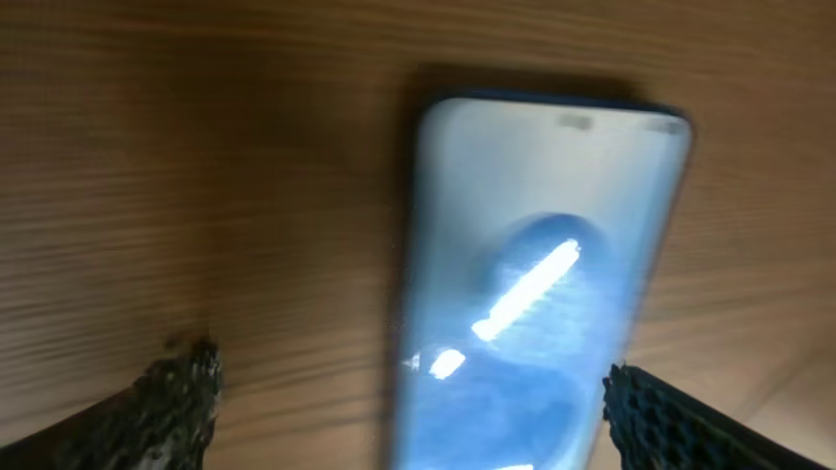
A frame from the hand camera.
axial distance tip to the phone located at <550, 171>: 33 mm.
lateral correction for the phone located at <550, 171>: Right 34 mm.
